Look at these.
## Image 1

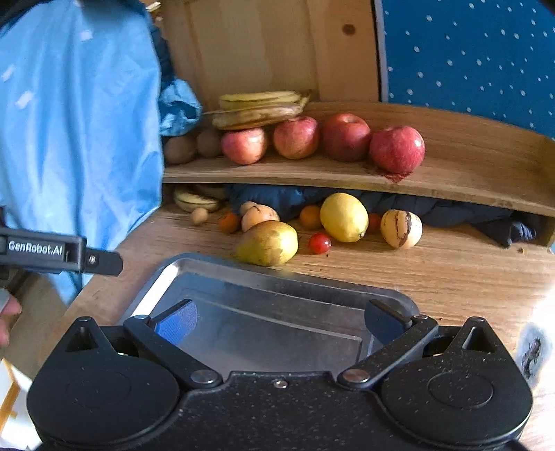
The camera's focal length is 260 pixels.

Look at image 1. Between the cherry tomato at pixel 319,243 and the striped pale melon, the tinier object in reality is the cherry tomato.
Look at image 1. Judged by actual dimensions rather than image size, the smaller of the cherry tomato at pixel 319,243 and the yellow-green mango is the cherry tomato.
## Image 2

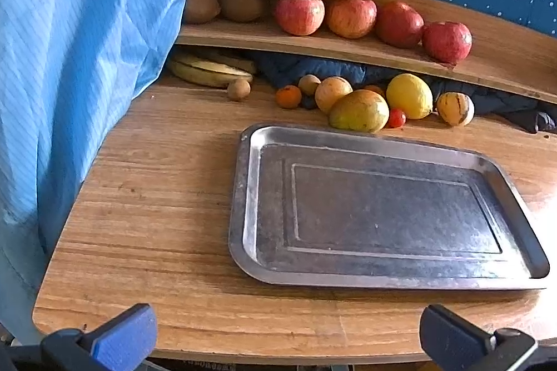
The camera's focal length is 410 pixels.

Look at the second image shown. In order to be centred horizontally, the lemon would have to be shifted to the left.
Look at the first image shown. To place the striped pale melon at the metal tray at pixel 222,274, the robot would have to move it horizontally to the left in the image.
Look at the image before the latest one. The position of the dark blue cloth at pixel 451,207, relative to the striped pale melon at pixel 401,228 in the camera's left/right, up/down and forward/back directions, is 0.090 m to the right, 0.029 m up and 0.021 m forward.
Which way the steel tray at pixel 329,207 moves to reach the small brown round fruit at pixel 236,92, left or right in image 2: left.
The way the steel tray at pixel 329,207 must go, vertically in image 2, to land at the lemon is up.
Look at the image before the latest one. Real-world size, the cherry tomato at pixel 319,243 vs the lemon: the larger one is the lemon.
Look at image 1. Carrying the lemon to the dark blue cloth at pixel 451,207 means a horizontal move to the right in the frame.
